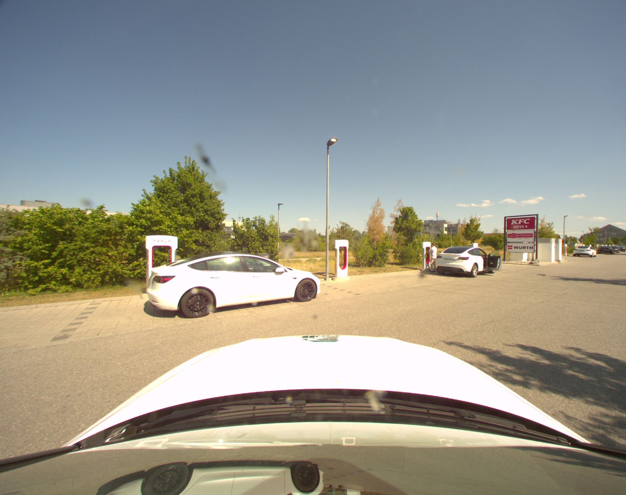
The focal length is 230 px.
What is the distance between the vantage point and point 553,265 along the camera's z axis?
19479mm

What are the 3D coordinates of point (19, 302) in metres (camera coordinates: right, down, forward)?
(-7.63, 1.43, 6.01)

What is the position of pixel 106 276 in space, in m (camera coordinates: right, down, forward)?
(-7.45, 1.06, 8.30)

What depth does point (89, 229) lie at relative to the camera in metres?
7.89

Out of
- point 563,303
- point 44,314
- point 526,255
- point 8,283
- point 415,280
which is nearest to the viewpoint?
point 44,314

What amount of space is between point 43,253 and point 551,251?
1337 inches

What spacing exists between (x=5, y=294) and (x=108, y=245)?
8.76 ft

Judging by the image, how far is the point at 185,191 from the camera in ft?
36.2

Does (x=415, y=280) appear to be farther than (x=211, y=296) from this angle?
Yes

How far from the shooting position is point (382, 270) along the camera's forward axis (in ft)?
45.0

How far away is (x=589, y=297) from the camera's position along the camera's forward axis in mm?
7133

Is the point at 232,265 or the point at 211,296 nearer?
the point at 211,296

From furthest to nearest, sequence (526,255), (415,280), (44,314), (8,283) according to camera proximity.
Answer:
(526,255) → (415,280) → (8,283) → (44,314)

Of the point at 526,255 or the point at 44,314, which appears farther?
the point at 526,255

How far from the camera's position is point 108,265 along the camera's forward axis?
26.7 ft

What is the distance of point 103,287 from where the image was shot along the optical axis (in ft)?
27.1

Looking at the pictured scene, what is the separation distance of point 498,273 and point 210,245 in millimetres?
16521

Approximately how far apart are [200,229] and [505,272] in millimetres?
17635

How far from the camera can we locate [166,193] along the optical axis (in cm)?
1189

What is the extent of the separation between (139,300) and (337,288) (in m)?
6.18

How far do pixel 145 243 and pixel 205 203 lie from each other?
4.34 meters

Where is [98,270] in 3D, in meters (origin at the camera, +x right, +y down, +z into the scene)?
(-7.70, 0.85, 8.24)

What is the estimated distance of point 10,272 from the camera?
6.85 m
